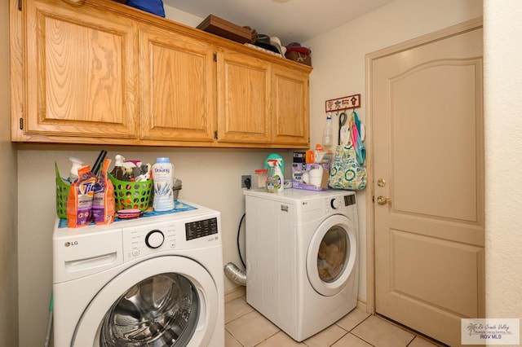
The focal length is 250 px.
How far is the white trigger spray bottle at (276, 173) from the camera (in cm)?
194.0
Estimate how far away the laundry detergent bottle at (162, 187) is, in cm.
131.4
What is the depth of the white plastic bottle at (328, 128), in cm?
220.7
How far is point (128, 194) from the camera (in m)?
1.25
